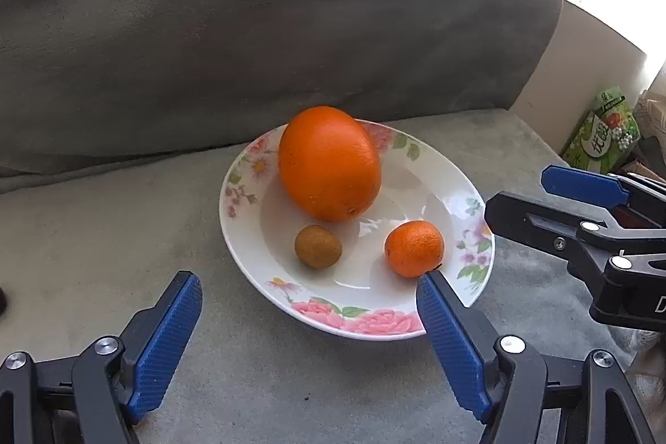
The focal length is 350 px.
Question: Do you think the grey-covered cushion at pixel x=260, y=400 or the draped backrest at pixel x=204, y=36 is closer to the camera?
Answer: The grey-covered cushion.

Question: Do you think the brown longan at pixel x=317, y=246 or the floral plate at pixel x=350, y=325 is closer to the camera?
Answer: The floral plate.

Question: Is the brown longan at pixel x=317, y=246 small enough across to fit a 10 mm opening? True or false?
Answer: False.

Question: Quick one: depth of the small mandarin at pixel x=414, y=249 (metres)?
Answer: 0.189 m.

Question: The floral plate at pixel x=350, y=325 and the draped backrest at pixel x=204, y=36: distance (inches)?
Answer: 7.5 in.

